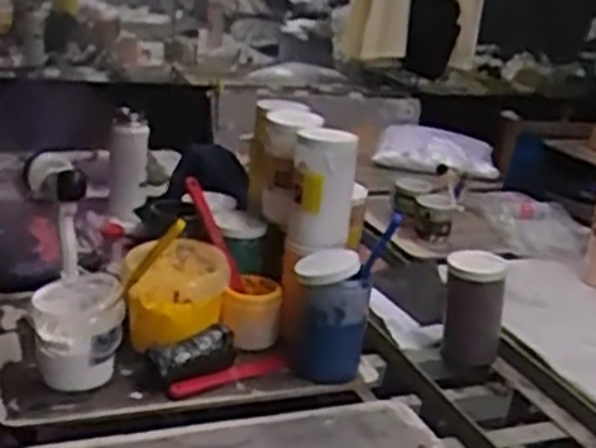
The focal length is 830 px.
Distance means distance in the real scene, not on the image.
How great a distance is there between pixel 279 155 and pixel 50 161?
0.358 metres

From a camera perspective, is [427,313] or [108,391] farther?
[427,313]

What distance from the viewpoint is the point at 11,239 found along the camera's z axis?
1587 mm

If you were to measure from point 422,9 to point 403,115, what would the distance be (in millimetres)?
342

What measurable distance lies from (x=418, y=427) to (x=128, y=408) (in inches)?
16.01

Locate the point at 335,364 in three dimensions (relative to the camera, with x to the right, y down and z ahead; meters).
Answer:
(0.058, 0.215, 1.279)

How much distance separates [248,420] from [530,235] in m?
1.012

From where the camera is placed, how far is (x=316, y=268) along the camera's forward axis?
120.8cm

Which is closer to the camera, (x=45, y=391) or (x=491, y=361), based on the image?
(x=45, y=391)

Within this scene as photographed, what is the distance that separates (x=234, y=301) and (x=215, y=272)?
0.054 metres

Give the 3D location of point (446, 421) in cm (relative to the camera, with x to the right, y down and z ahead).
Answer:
(21.9, 29.1, 123.3)

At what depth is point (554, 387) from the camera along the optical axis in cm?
132.2

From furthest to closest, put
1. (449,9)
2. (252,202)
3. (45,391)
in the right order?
(449,9)
(252,202)
(45,391)

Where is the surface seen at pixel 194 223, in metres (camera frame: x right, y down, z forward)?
(-0.171, -0.001, 1.370)

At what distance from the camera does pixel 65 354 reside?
1126 millimetres

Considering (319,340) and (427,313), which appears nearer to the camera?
(319,340)

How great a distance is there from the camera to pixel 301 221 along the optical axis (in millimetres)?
1281

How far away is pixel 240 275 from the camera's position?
131.5 centimetres

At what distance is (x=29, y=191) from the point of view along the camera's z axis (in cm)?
132.0

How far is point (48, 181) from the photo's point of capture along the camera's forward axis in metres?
1.292

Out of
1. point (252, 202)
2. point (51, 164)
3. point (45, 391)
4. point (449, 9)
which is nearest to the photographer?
point (45, 391)

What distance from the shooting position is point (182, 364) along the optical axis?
1.172 metres

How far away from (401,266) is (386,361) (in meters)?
0.364
